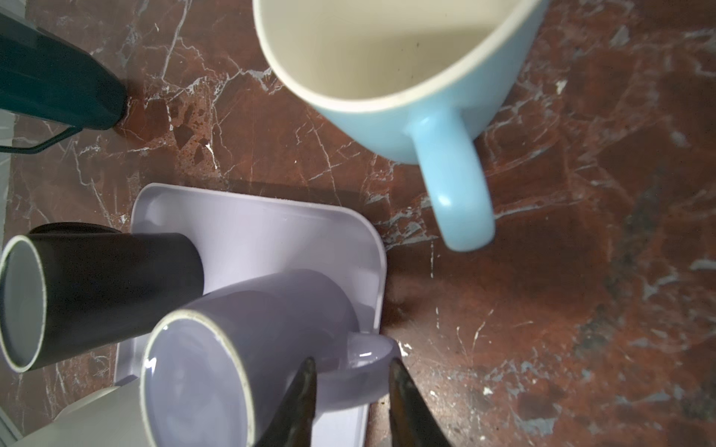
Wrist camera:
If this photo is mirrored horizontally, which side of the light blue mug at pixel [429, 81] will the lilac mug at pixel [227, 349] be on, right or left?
Right

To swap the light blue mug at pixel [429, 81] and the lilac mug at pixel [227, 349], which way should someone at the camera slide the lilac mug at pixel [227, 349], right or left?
Right

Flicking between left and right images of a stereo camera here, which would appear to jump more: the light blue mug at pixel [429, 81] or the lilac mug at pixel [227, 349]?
The light blue mug

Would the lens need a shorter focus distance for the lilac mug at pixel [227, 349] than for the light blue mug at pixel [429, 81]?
No

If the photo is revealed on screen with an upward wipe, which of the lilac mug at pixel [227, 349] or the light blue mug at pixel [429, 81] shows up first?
The lilac mug

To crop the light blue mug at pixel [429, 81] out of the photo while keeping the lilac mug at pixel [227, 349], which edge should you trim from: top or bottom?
Top

